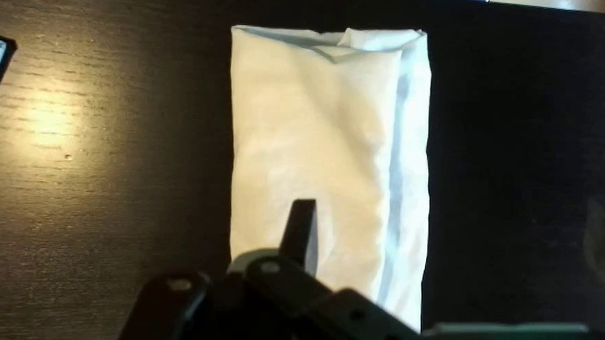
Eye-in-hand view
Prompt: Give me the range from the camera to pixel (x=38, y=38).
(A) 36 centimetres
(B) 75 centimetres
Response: (A) 36 centimetres

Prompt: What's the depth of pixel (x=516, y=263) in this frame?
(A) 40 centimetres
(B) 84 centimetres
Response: (A) 40 centimetres

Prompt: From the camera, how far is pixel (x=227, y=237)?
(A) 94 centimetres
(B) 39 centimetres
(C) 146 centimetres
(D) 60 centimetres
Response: (B) 39 centimetres

